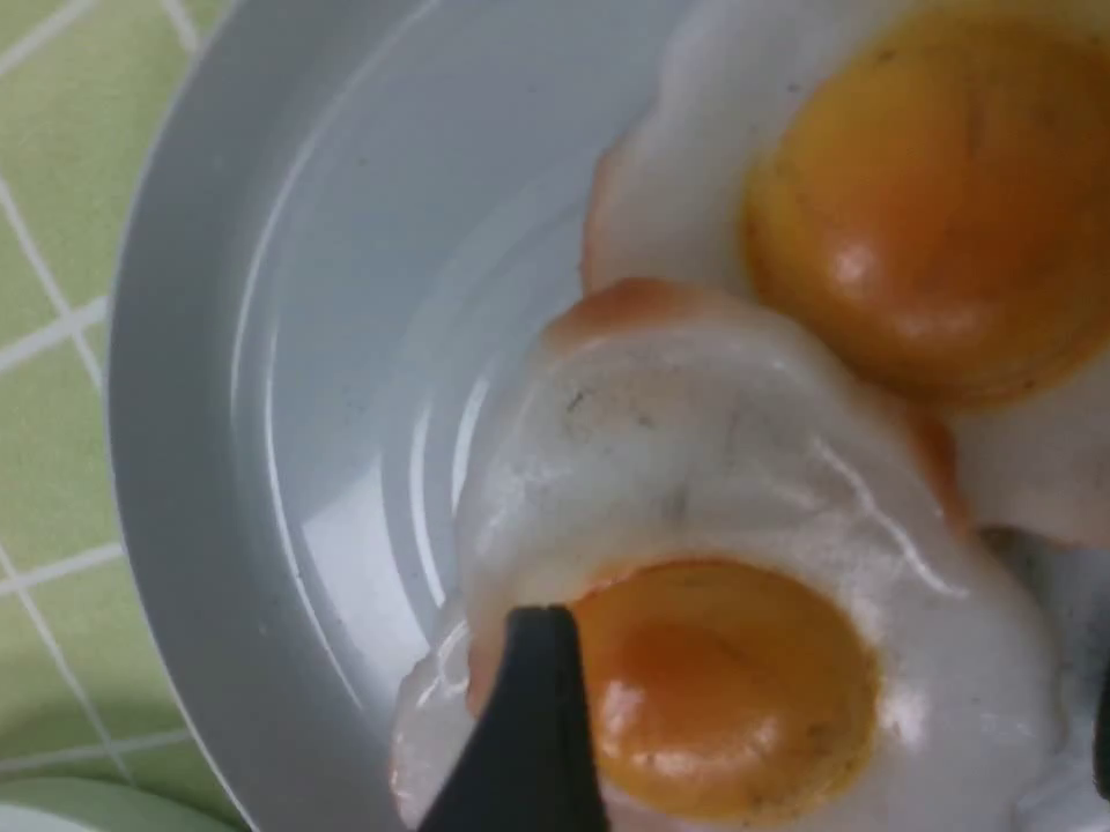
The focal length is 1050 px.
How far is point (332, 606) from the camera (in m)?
0.173
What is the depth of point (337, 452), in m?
0.161
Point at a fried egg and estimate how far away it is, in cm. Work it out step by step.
Location: (712, 500)
Opposite edges: (457, 551), (1002, 566)
Span in pixels = sqrt((1002 - 457)^2 + (566 - 551)^2) = 545 px
Real span: about 6.0 cm
Depth = focal length * real span / span in pixels = 1050 * 6.0 / 545 = 11.6 cm
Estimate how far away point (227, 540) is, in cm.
17.0
